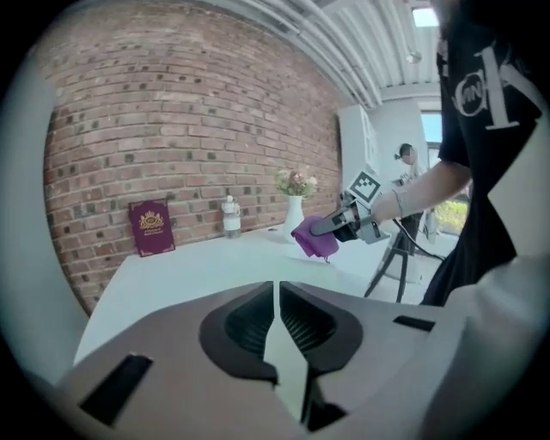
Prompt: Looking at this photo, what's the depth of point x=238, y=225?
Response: 61.8 centimetres

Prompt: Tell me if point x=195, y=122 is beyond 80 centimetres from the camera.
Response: Nope

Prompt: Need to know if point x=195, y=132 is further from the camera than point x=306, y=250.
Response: Yep

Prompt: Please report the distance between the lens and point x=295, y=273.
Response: 35.4 centimetres

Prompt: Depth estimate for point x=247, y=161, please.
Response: 67.4 centimetres

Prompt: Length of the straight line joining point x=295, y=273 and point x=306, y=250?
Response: 8.1 centimetres

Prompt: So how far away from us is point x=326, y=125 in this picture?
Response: 112.7 centimetres

